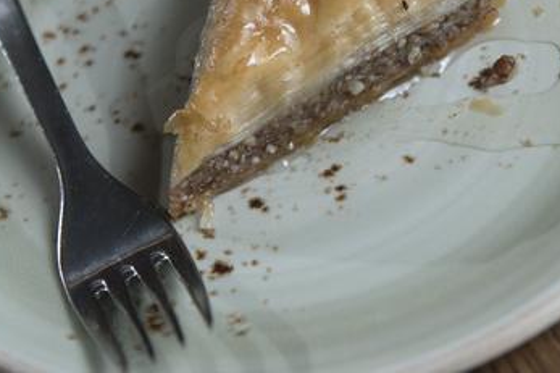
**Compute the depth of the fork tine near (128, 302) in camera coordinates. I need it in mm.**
Looks like 386 millimetres.

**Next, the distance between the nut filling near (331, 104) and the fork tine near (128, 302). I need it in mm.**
Roughly 80 millimetres in a straight line.

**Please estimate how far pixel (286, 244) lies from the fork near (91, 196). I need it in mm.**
About 49 millimetres apart.

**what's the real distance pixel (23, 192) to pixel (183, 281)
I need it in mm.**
Roughly 58 millimetres in a straight line.

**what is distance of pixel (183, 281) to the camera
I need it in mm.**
The depth is 393 millimetres.

